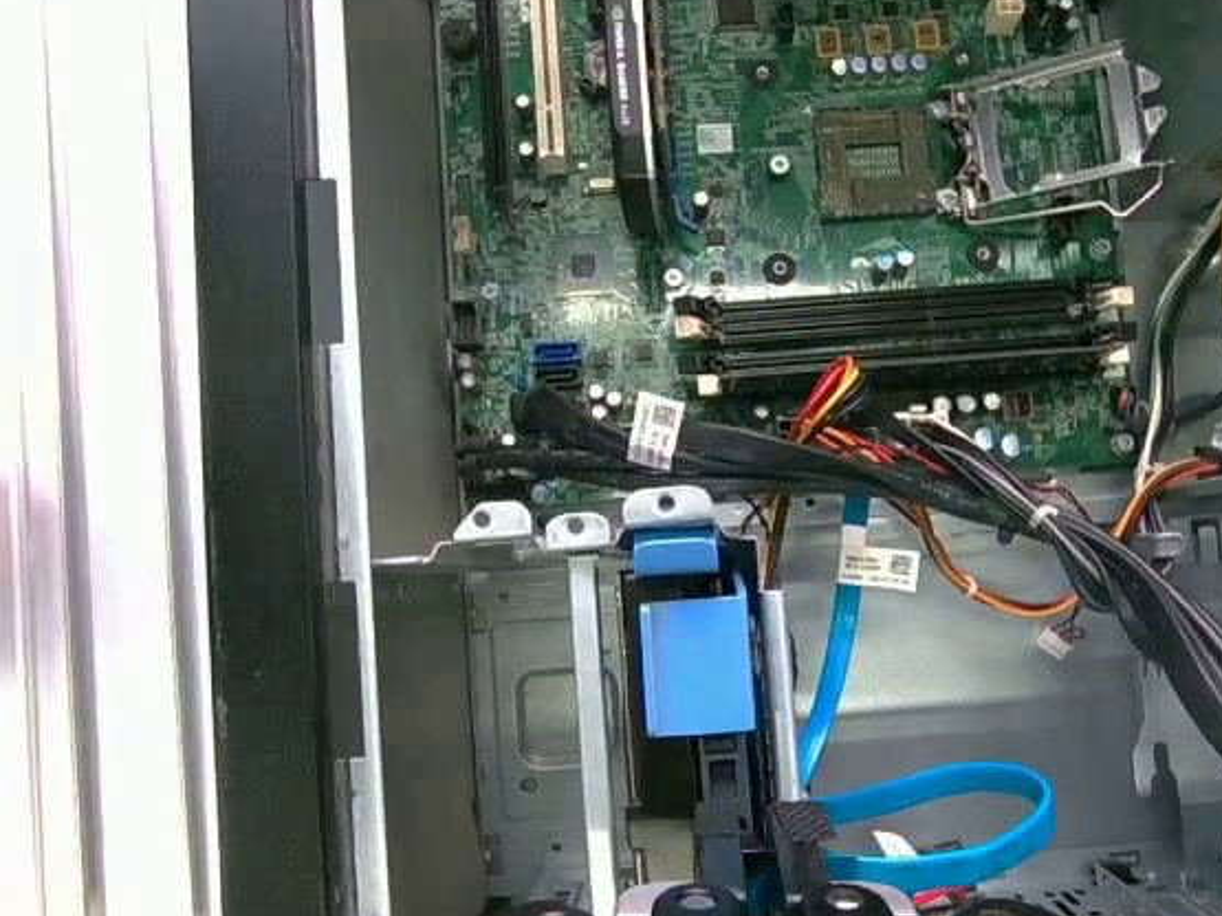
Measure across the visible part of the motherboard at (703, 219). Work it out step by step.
True size: about 24.1 cm
Endpoints: (448, 219), (1113, 219)
Apparent size = 1113 - 448 = 665 px
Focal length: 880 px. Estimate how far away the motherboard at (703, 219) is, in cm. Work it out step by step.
Distance from the camera = focal length * true size / apparent size = 880 * 24.1 / 665 = 31.9 cm
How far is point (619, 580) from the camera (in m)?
0.176
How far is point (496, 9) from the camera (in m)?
0.319
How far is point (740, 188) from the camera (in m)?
0.320
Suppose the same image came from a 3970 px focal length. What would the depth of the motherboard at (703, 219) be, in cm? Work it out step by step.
Distance from the camera = focal length * true size / apparent size = 3970 * 24.1 / 665 = 143.9 cm
